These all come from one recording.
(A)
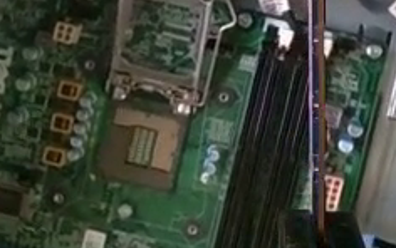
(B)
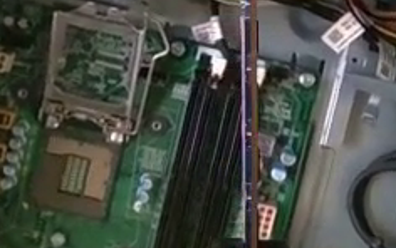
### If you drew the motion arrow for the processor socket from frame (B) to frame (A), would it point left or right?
Right

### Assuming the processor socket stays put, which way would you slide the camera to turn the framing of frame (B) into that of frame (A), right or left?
Left

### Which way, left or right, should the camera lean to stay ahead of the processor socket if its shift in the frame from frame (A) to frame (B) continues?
Left

